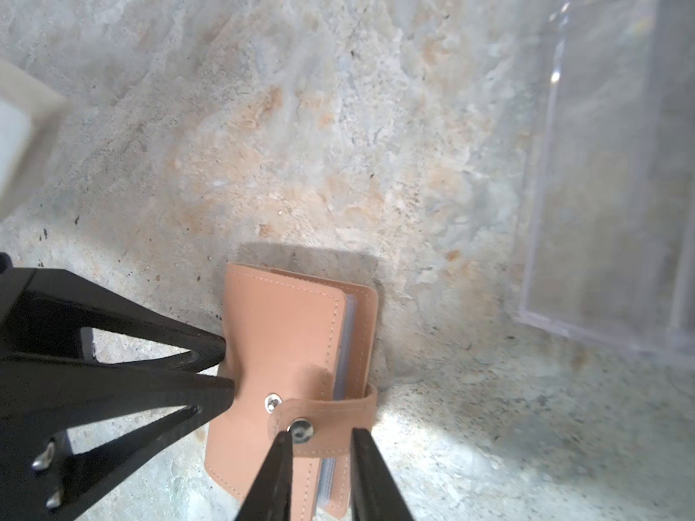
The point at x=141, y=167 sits 19 cm from the camera.
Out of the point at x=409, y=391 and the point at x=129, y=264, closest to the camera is the point at x=409, y=391.
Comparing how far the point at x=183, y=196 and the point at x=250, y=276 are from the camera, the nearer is the point at x=250, y=276.
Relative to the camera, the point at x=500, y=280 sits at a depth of 12 cm.
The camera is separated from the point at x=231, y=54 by 17 cm.
